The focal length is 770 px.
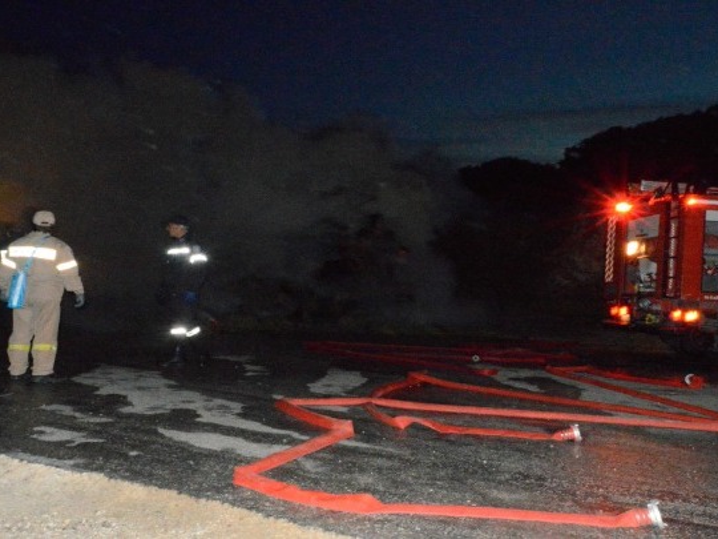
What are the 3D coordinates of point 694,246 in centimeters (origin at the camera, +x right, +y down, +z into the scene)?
(454, -31, 1027)

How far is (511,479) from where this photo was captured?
169 inches

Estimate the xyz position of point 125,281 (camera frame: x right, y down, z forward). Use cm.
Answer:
(-424, 22, 1424)

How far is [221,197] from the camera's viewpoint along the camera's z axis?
14751mm

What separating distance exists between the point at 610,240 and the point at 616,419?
6.93 m

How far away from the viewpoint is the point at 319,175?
49.3 feet

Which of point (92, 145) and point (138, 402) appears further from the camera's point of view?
point (92, 145)

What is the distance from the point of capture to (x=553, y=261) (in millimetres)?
21255

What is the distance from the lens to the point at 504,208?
26.4m

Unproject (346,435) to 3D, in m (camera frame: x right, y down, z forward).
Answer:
(-0.08, 1.09, 5.09)

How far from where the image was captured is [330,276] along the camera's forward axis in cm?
1454

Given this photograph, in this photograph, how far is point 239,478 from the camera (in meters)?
3.98

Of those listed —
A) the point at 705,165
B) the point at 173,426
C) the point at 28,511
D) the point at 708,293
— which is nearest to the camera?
the point at 28,511

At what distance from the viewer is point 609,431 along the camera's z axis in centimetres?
567

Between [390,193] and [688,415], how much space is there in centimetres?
983

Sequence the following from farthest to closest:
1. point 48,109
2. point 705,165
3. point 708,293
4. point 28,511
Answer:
1. point 705,165
2. point 48,109
3. point 708,293
4. point 28,511

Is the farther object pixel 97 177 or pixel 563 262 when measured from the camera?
pixel 563 262

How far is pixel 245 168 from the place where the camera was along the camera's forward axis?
48.5 feet

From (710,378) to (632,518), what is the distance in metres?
6.44

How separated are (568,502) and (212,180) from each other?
1195 centimetres

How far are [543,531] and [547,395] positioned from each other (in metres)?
3.93

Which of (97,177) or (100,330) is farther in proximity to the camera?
(97,177)

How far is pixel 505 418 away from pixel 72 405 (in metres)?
3.35
